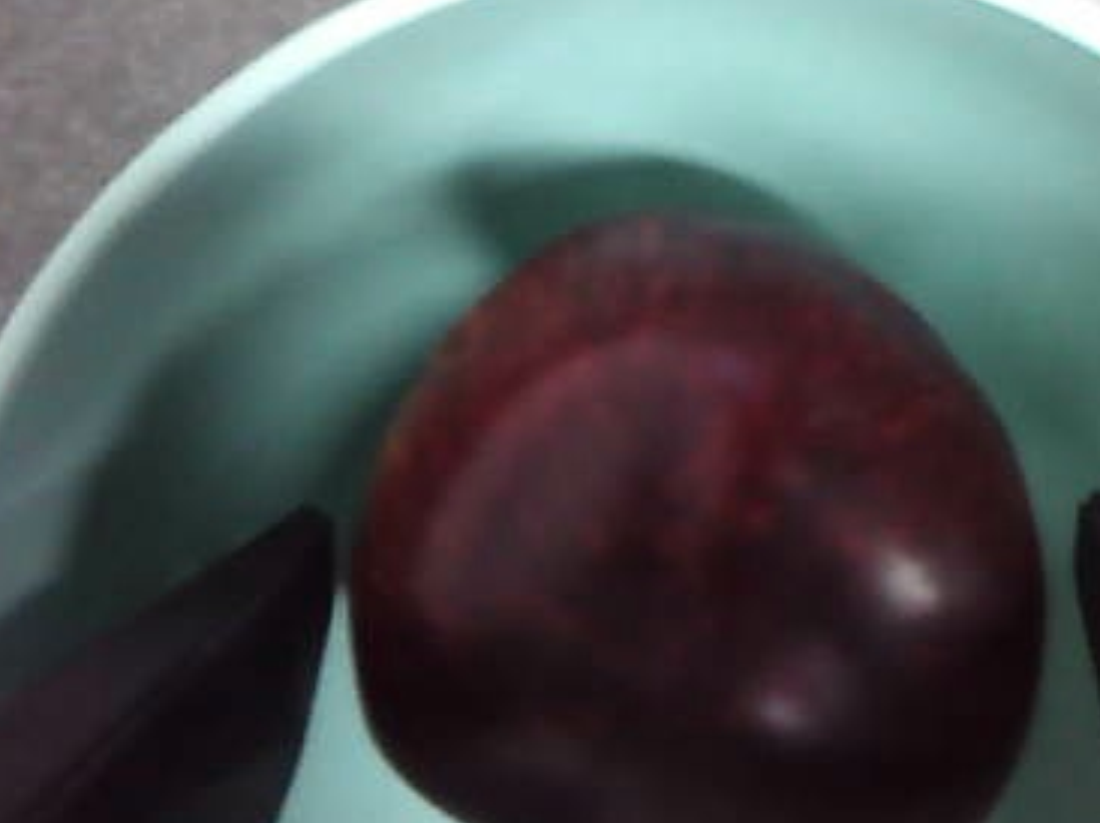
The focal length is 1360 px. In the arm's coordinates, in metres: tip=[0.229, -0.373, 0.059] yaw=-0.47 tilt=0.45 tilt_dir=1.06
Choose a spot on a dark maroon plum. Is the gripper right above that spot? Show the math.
Dark maroon plum: at (689, 584)
Where the gripper would land: (722, 539)
Offset right in the picture ≈ -0.004 m
Offset up in the picture ≈ 0.000 m
Picture right, in the arm's axes = (cos(yaw), sin(yaw)) = (cos(-0.47), sin(-0.47)) = (0.892, -0.453)
Picture up, in the arm's axes = (-sin(yaw), cos(yaw)) = (0.453, 0.892)
Move = offset right * picture right + offset up * picture up = -0.004 * (0.892, -0.453) + 0.000 * (0.453, 0.892) = (-0.004, 0.002) m
Goal = tip + move = (0.229, -0.373) + (-0.004, 0.002) = (0.225, -0.371) m
Distance to move = sqrt((-0.004)^2 + 0.002^2) = 0.004 m
Lined up (within 0.02 m)? 0.004 < 0.02, so yes
